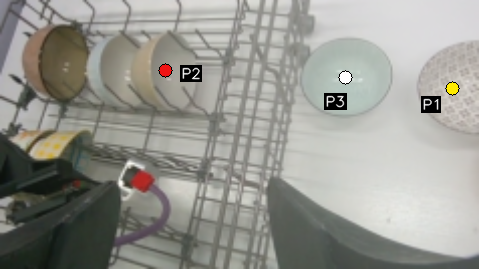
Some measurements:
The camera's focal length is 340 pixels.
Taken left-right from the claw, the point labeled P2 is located 5.1 cm to the left.
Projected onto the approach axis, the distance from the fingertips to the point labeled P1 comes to 24.6 cm.
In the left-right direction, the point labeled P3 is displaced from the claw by 20.3 cm to the right.
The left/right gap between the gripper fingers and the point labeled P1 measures 32.3 cm to the right.
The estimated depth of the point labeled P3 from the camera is 47.4 cm.
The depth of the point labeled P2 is 50.7 cm.
